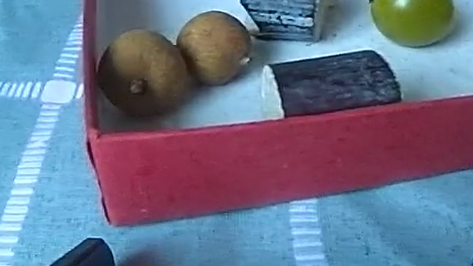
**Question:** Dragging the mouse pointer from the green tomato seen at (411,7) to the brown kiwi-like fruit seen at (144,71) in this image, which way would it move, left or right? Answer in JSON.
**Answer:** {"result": "left"}

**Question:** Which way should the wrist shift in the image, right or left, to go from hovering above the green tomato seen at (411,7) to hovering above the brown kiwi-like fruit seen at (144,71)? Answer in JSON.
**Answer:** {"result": "left"}

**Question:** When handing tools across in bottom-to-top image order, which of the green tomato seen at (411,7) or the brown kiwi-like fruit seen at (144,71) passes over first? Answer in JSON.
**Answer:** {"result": "the brown kiwi-like fruit"}

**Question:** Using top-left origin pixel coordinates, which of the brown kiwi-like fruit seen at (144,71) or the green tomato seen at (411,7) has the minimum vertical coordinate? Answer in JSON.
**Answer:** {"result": "the green tomato"}

